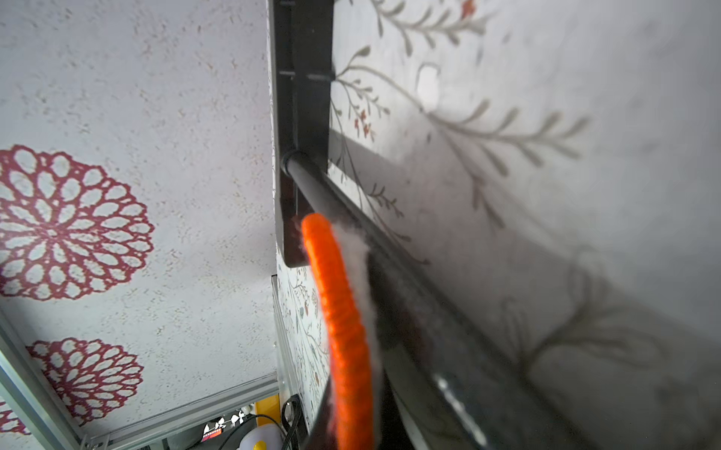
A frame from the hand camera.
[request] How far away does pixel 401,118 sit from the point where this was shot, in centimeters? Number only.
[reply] 7.7
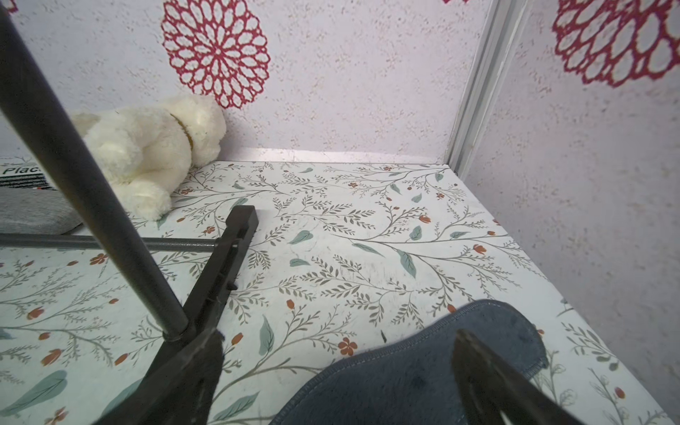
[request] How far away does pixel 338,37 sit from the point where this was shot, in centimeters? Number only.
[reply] 41.0
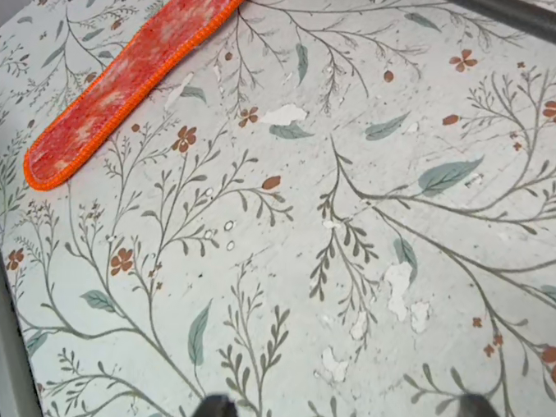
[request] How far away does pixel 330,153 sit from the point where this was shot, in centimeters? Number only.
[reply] 29.1
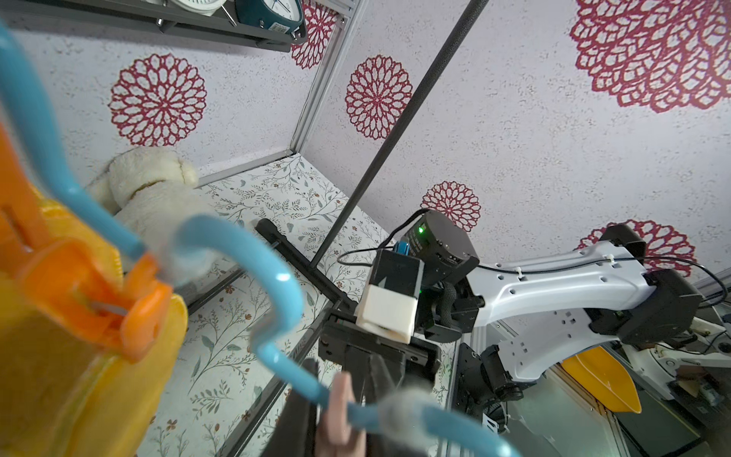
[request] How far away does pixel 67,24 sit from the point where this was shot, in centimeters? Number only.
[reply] 30.8
